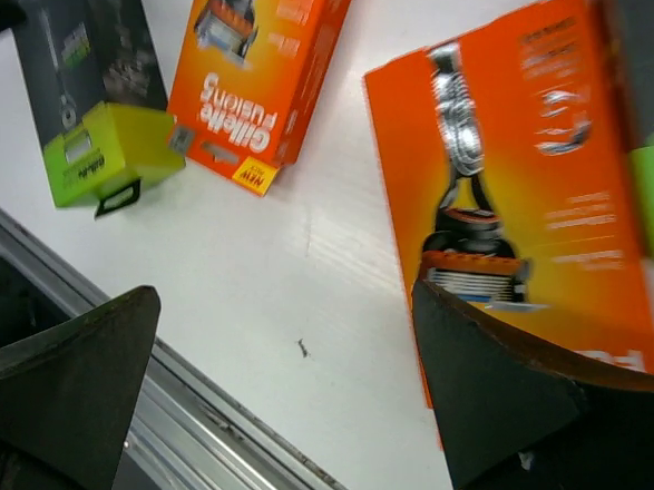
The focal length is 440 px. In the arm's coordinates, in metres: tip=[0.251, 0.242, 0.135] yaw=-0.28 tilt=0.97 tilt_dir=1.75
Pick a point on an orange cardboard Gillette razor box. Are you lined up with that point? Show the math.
Orange cardboard Gillette razor box: pixel (264, 21)
Spot straight below the gripper: (405, 260)
Offset right in the picture ≈ -0.072 m
Offset up in the picture ≈ 0.138 m
Picture right, in the arm's axes = (cos(yaw), sin(yaw)) = (cos(-0.28), sin(-0.28)) = (0.961, -0.276)
Picture up, in the arm's axes = (-sin(yaw), cos(yaw)) = (0.276, 0.961)
Move = offset right × picture right + offset up × picture up = -0.072 × (0.961, -0.276) + 0.138 × (0.276, 0.961) = (-0.031, 0.152) m
Target = tip + move = (0.251, 0.242) + (-0.031, 0.152) = (0.220, 0.394) m
Distance to move = √((-0.031)² + 0.152²) = 0.155 m
Lined up (within 0.02 m)? 0.155 ≥ 0.02, so no
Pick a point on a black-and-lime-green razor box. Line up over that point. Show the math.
Black-and-lime-green razor box: pixel (86, 48)
Spot straight below the gripper: (405, 260)
Offset right in the picture ≈ -0.198 m
Offset up in the picture ≈ 0.141 m
Picture right, in the arm's axes = (cos(yaw), sin(yaw)) = (cos(-0.28), sin(-0.28)) = (0.961, -0.276)
Picture up, in the arm's axes = (-sin(yaw), cos(yaw)) = (0.276, 0.961)
Move = offset right × picture right + offset up × picture up = -0.198 × (0.961, -0.276) + 0.141 × (0.276, 0.961) = (-0.151, 0.190) m
Target = tip + move = (0.251, 0.242) + (-0.151, 0.190) = (0.100, 0.432) m
Distance to move = √((-0.151)² + 0.190²) = 0.243 m
Lined up to begin with (within 0.02 m)? 0.243 ≥ 0.02, so no
